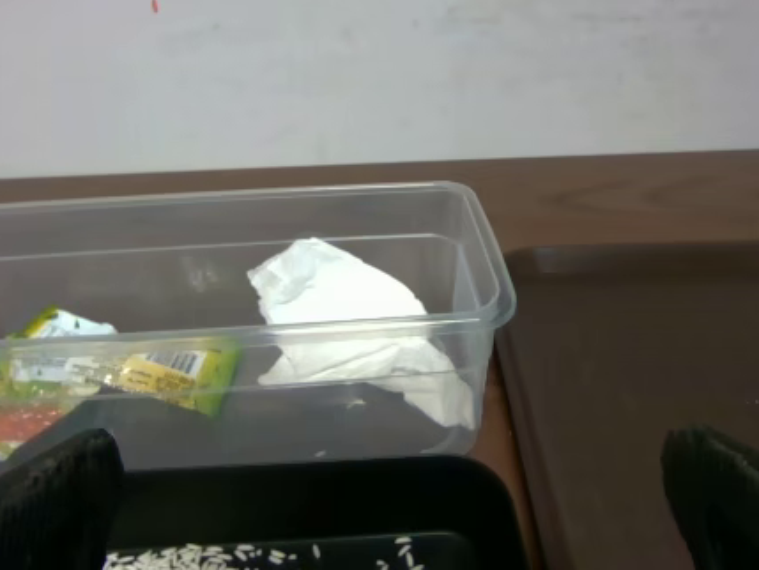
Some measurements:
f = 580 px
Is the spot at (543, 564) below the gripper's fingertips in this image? yes
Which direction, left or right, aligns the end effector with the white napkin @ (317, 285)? left
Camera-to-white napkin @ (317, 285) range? ~34.7 cm
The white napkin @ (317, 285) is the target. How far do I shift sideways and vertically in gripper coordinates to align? left: 4.7 cm and down: 9.9 cm
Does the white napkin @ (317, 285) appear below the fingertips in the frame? no
